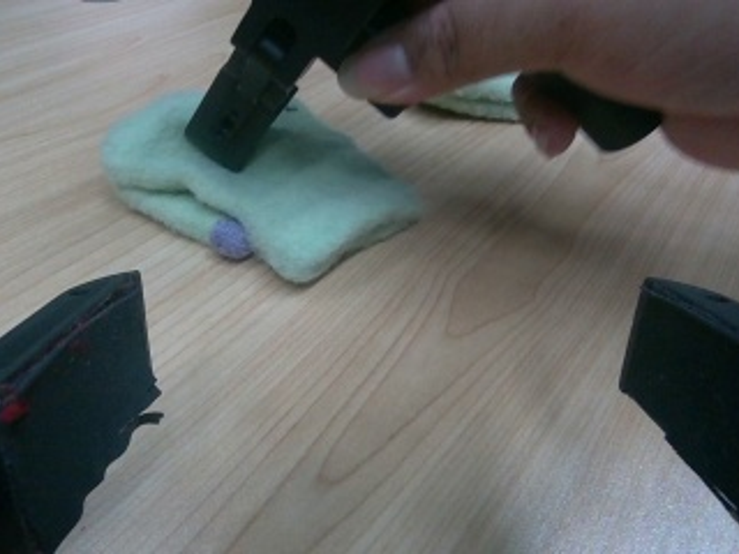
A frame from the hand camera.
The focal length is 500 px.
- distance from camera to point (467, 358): 5.9in
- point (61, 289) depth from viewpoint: 6.3in
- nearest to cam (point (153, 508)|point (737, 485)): point (737, 485)
